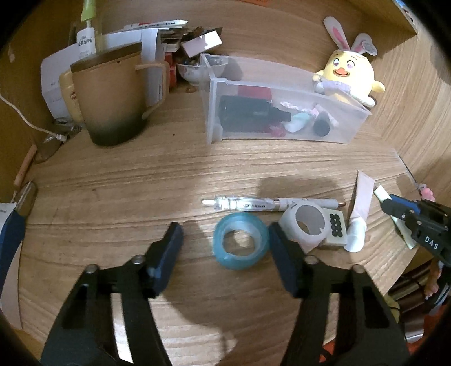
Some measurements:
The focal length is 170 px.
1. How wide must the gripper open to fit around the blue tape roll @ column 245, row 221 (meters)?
0.038
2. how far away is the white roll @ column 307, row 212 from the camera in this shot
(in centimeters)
12.9
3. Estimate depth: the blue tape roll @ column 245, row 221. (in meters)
0.119
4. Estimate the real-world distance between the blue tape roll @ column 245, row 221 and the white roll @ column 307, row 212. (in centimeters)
5.4
